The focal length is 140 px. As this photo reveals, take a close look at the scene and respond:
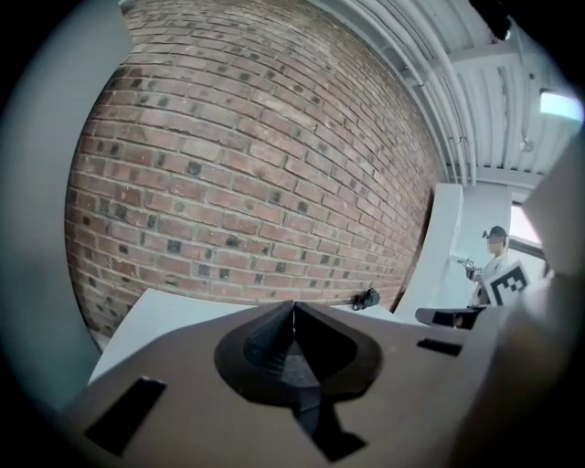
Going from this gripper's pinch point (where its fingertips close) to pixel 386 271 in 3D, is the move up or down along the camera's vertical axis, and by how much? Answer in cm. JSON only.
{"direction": "down", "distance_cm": 21.0}

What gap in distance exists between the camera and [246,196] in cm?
39.7

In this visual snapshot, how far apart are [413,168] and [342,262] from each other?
36.35 inches

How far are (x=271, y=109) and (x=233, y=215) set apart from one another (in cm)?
36.8

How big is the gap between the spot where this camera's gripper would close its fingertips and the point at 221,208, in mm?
364

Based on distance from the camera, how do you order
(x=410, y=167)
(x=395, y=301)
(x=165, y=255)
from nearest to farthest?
(x=165, y=255)
(x=410, y=167)
(x=395, y=301)

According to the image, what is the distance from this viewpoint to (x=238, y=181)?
37.7 cm

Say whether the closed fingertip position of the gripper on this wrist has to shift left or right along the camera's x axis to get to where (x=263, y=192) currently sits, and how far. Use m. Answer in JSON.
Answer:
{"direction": "left", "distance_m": 0.095}

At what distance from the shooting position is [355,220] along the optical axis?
603 mm

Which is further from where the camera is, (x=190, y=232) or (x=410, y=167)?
(x=410, y=167)

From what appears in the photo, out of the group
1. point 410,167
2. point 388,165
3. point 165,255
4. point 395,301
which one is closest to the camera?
point 165,255

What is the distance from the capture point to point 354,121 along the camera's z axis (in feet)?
1.585

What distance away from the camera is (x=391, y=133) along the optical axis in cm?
60.3

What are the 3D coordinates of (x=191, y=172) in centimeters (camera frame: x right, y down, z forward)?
(-28.0, -17.3, 31.7)

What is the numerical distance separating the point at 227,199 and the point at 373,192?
655 mm

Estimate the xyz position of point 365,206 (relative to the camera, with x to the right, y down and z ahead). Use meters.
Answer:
(0.353, -0.136, 0.612)

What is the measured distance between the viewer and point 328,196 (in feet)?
1.688

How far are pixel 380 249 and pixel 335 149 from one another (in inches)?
24.67

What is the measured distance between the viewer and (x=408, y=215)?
841mm

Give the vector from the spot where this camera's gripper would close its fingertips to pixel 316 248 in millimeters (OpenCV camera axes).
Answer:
(92, 3, 438)

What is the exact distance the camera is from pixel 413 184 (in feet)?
2.632

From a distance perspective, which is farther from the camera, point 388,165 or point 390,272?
point 390,272

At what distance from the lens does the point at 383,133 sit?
573 mm

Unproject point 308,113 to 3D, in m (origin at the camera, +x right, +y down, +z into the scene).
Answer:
(0.060, -0.436, 0.403)

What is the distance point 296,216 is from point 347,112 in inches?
20.43

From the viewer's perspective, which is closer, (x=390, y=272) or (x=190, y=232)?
(x=190, y=232)

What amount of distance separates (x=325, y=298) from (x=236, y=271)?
459 mm
